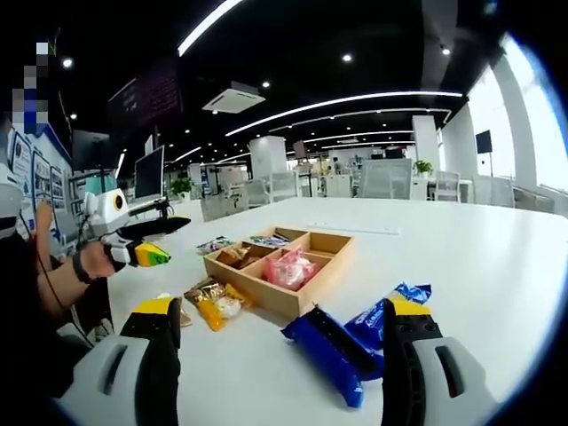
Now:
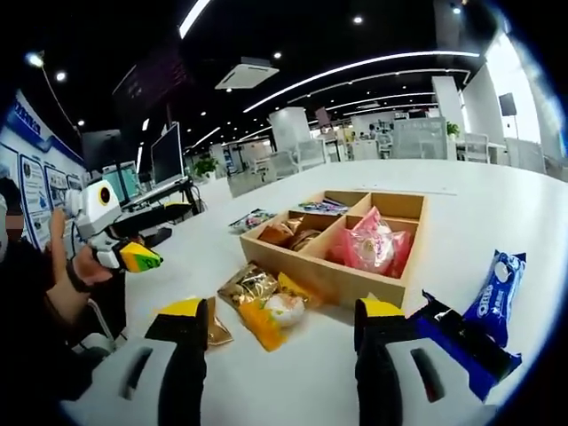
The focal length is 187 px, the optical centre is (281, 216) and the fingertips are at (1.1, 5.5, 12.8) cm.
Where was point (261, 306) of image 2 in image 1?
[212, 303]
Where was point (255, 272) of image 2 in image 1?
[211, 282]
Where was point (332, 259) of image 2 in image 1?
[262, 277]
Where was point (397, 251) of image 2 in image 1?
[307, 276]
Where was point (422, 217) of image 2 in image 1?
[341, 254]
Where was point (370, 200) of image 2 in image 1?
[309, 237]
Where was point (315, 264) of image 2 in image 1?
[250, 280]
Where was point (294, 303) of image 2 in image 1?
[233, 303]
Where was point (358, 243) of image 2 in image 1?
[277, 268]
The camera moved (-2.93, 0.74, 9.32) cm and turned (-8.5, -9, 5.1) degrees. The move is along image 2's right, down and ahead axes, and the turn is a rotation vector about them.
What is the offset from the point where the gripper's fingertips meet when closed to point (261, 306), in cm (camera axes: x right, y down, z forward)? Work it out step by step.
Same point in image 1: (212, 303)
Lens distortion: too large to triangulate
Estimated depth: about 15.4 cm
Right of the camera: about -1.8 cm
Down from the camera: about 8.1 cm
Offset = (right, down, depth) - fingertips = (-1.8, 8.1, 15.4) - (1.1, 5.5, 12.8) = (-2.9, 2.6, 2.6) cm
If I closed now, would that point be between the fingertips? no
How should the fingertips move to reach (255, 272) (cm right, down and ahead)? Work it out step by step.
Same point in image 1: (211, 282)
Lens distortion: too large to triangulate
Estimated depth: about 20.9 cm
Right of the camera: about -3.1 cm
Down from the camera: about 6.4 cm
Offset = (right, down, depth) - fingertips = (-3.1, 6.4, 20.9) - (1.1, 5.5, 12.8) = (-4.2, 0.9, 8.1) cm
If I closed now, would that point be between the fingertips? no
